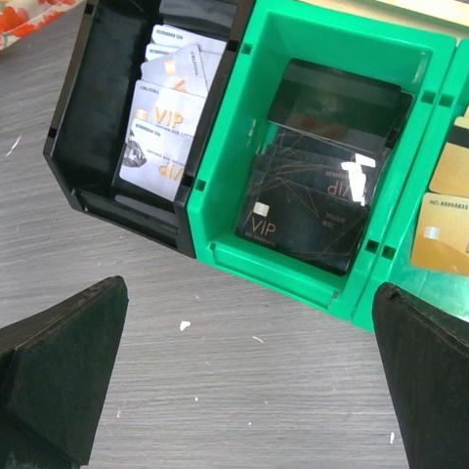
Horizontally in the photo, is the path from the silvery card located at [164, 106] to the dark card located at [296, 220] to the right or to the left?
right
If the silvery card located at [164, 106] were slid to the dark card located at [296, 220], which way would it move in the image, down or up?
down
